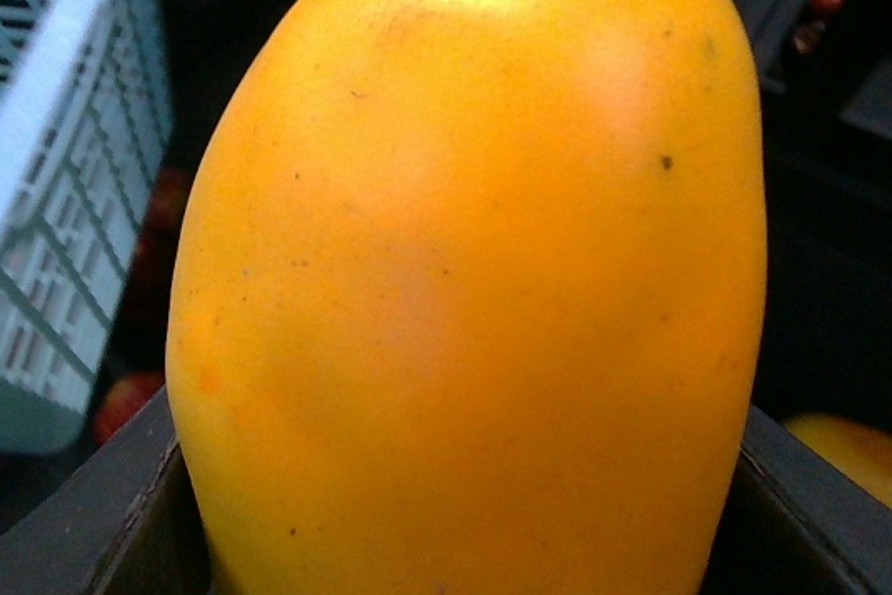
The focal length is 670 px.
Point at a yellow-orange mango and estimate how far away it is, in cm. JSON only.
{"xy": [471, 250], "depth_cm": 5.9}
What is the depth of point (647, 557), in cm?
6.3
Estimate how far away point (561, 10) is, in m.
0.063
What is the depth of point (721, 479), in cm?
6.6
